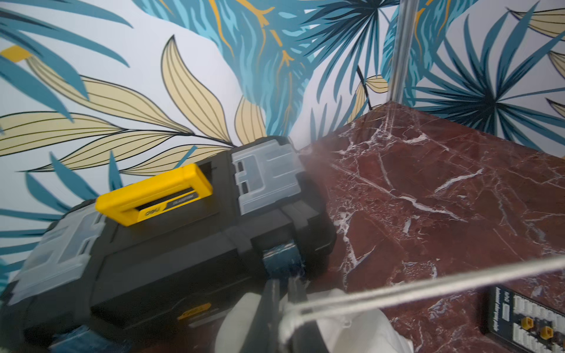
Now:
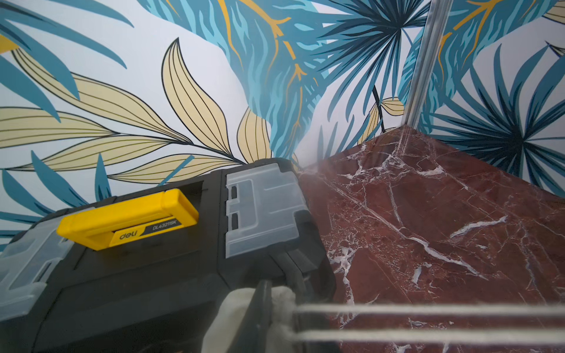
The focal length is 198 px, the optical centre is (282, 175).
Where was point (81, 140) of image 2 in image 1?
[93, 138]
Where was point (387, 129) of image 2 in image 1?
[373, 106]
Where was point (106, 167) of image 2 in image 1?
[117, 162]
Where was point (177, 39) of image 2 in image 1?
[172, 36]
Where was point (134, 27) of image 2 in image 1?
[133, 28]
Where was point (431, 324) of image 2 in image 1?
[421, 262]
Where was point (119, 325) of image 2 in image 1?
[159, 276]
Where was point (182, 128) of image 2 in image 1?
[183, 120]
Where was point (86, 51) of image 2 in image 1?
[93, 54]
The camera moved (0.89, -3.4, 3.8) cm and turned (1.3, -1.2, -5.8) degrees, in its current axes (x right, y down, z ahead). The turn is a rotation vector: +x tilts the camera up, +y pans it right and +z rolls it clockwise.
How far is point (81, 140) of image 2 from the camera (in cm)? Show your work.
In image 1: (93, 138)
Lens distortion: small
With the camera's turn undone = (93, 138) rotated by (-1.3, 1.2, 5.8) degrees = (106, 125)
Parallax in x = 106 - 81 = 25 px
Pixels from centre = 106 - 282 = -176 px
Depth = (focal length · move right - pixels from centre · move ahead) / parallax = (198 · 0.89 - (-176) · 3.8) / 25 = (176.22 - (-668.8)) / 25 = 845.02 / 25 = 33.8 cm
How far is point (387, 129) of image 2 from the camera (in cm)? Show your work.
In image 1: (373, 106)
Lens distortion: small
With the camera's turn undone = (373, 106) rotated by (-1.3, 1.2, 5.8) degrees = (384, 120)
Parallax in y = 120 - 129 = -9 px, too small to triangulate
Depth ≈ 69.2 cm
